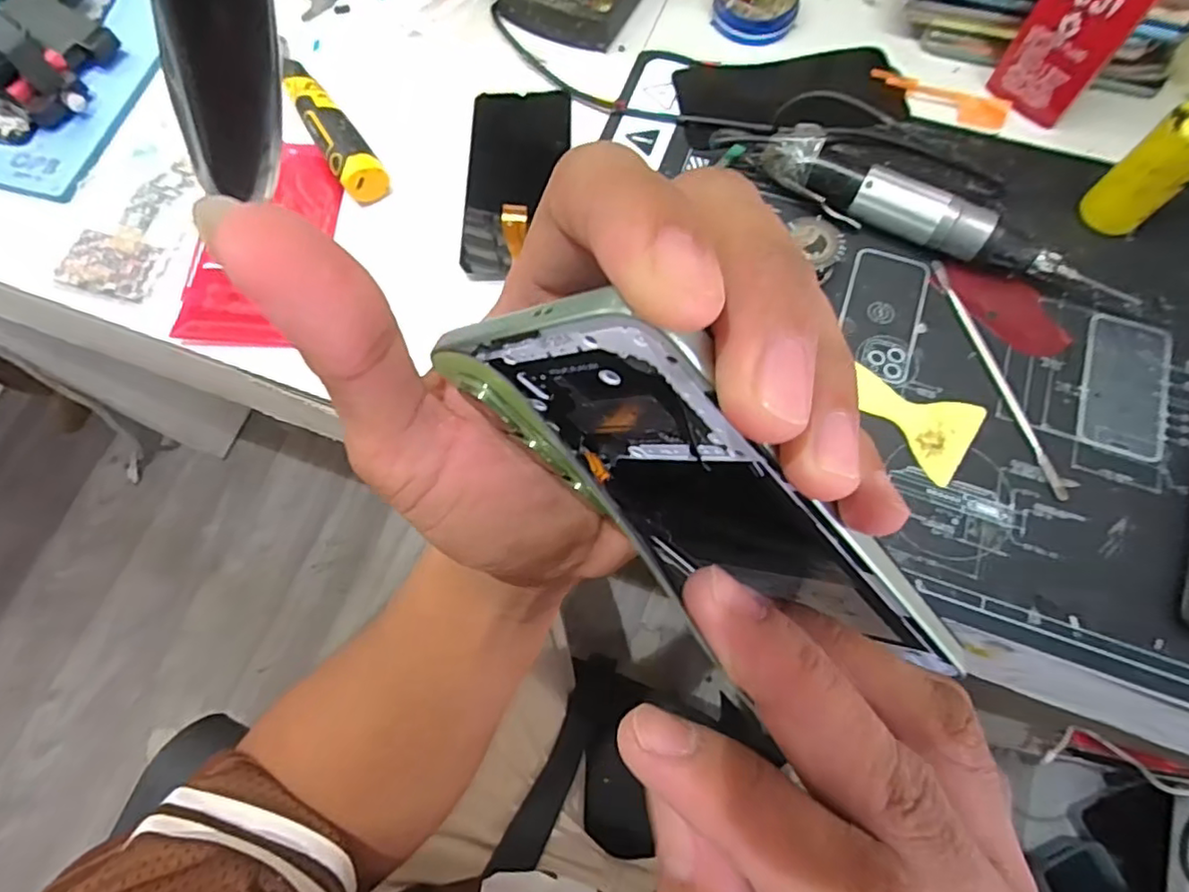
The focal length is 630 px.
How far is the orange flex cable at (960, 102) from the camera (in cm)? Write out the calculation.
Edges: (870, 76), (1009, 113)
Real size across the line of sight ≈ 10.0 cm
Size in the image = √((1009 − 870)² + (113 − 76)²) = 144 px
Distance from the camera = focal length × real size / size in the image = 630 × 10.0 / 144 = 43.8 cm
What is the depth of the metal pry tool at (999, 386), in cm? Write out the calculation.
Edges: (933, 261), (1064, 501)
Real size across the line of sight ≈ 16.1 cm
Size in the image = √((1064 − 933)² + (501 − 261)²) = 273 px
Distance from the camera = focal length × real size / size in the image = 630 × 16.1 / 273 = 37.2 cm
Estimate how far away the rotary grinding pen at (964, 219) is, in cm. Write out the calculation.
Edges: (779, 135), (1140, 304)
Real size across the line of sight ≈ 24.5 cm
Size in the image = √((1140 − 779)² + (304 − 135)²) = 399 px
Distance from the camera = focal length × real size / size in the image = 630 × 24.5 / 399 = 38.7 cm
